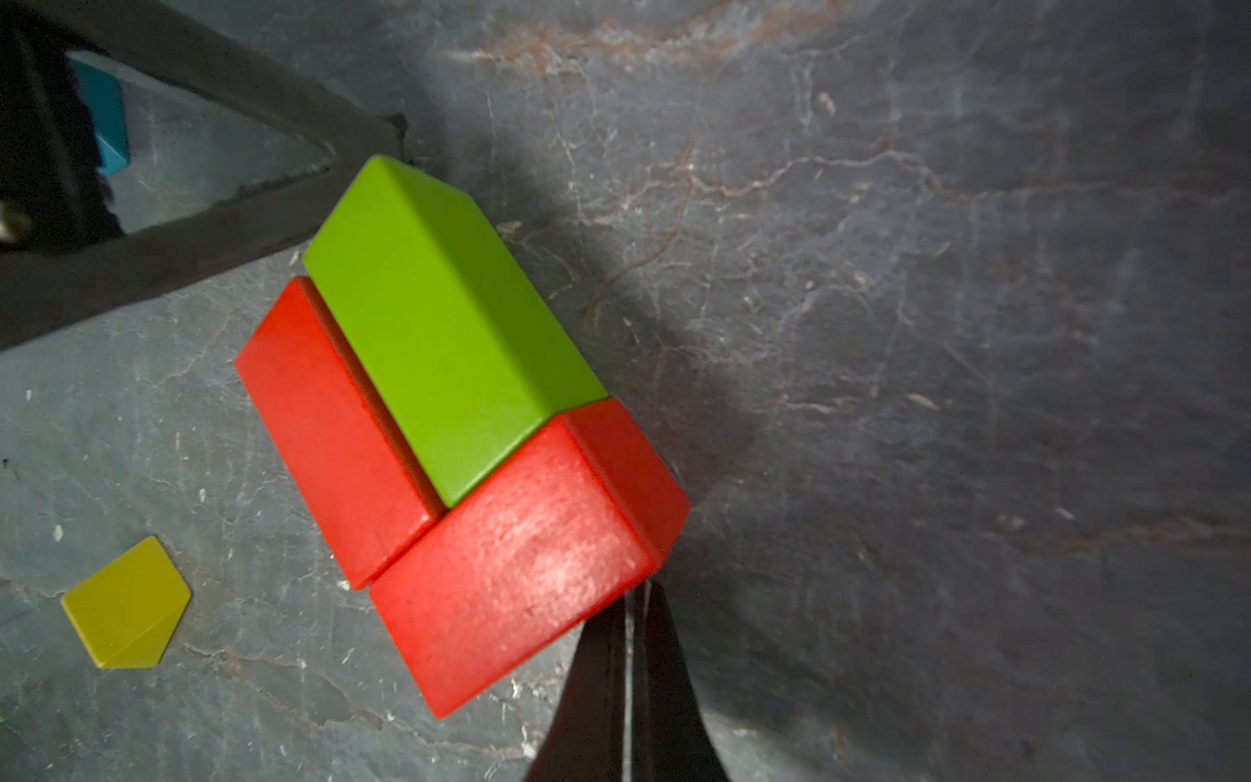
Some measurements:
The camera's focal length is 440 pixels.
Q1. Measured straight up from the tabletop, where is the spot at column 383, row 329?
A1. 1.2in.

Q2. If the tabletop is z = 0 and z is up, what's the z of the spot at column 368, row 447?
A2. 1.3in.

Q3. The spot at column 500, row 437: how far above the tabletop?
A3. 1.2in.

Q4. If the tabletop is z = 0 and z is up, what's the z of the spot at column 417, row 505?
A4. 1.3in.

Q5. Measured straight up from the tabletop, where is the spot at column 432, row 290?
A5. 1.2in.

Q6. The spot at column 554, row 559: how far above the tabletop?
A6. 1.2in.

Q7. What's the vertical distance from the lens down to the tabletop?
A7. 3.9in.

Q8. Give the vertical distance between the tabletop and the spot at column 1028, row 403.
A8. 0.0in.

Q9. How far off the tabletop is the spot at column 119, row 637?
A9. 0.6in.

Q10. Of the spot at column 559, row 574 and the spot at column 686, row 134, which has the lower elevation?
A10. The spot at column 686, row 134.

